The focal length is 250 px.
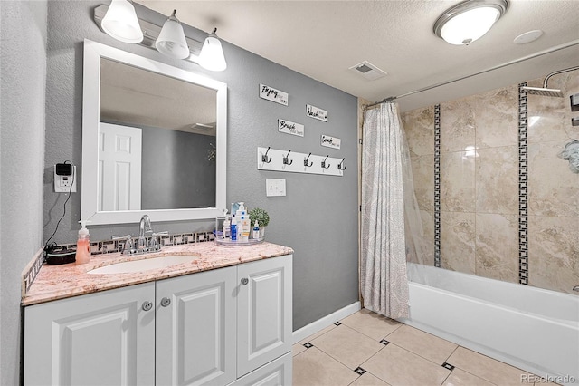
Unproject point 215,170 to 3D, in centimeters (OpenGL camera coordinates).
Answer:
(-51, 15, -173)

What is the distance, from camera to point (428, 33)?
169cm

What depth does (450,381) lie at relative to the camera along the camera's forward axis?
5.65 feet

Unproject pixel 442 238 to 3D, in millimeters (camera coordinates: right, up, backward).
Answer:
(1805, -538, -2961)

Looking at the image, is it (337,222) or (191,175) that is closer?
(191,175)

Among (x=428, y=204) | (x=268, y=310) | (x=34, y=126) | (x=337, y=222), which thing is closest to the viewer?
(x=34, y=126)

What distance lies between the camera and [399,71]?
221cm

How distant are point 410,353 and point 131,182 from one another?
2.38 m

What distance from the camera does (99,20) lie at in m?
1.32

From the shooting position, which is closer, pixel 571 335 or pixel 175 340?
pixel 175 340

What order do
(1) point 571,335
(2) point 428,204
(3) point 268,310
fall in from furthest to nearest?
1. (2) point 428,204
2. (1) point 571,335
3. (3) point 268,310

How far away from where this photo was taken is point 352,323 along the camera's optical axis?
8.16ft

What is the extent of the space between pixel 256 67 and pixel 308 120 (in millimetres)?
649

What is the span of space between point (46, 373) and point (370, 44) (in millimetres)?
2377

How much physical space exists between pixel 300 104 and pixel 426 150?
185 cm

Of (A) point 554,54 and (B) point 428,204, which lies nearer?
(A) point 554,54

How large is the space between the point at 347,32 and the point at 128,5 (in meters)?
1.28

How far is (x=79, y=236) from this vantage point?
1183 mm

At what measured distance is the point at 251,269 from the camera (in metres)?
1.32

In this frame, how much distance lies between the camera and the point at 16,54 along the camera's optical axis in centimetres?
74

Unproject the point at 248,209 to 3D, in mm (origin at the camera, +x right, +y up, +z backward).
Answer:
(-309, -126, -1891)

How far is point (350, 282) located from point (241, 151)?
182 centimetres

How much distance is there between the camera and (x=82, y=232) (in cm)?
118
